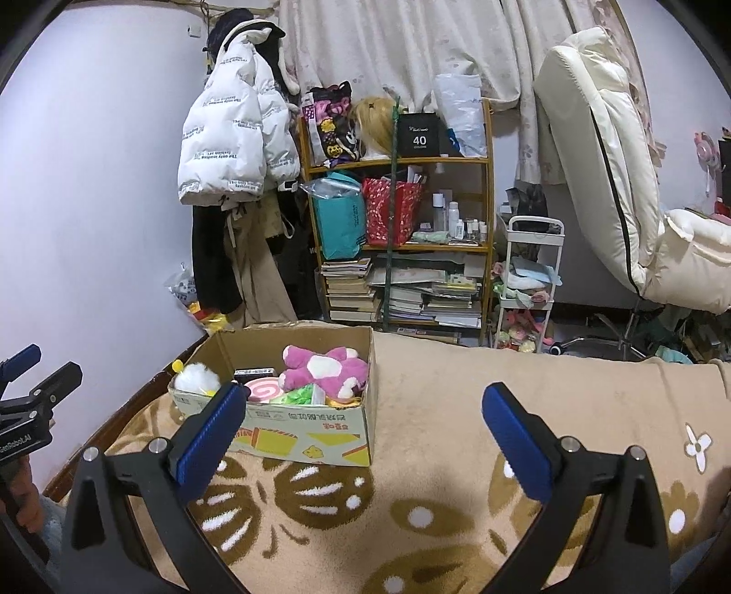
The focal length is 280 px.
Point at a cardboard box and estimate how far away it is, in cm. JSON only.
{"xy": [298, 434], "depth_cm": 26.4}
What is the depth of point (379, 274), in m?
1.139
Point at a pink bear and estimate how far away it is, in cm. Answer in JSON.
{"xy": [338, 372], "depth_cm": 34.7}
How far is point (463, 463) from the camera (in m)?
0.284
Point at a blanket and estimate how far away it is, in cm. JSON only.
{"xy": [437, 512], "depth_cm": 23.4}
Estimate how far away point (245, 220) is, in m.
1.001
